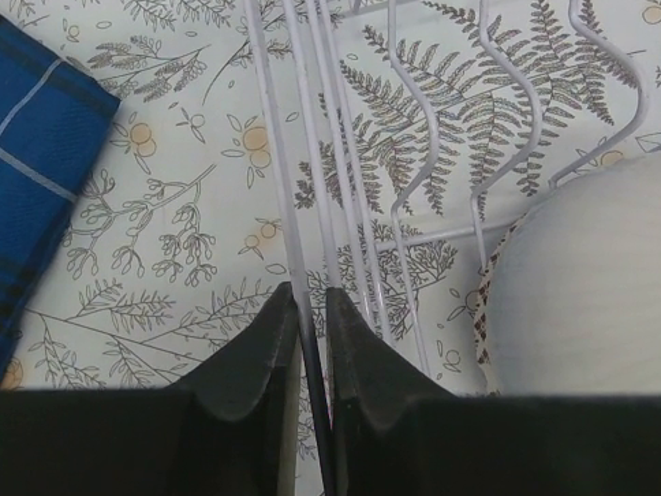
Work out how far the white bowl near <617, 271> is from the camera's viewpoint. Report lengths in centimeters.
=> 13.9 centimeters
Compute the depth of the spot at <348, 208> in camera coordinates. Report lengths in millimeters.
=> 215 millimeters
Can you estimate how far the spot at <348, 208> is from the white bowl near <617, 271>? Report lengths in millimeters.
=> 103 millimeters
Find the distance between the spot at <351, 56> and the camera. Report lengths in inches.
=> 9.6 inches
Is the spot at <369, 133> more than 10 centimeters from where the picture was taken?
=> yes
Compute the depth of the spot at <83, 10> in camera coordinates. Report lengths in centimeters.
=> 26.5 centimeters
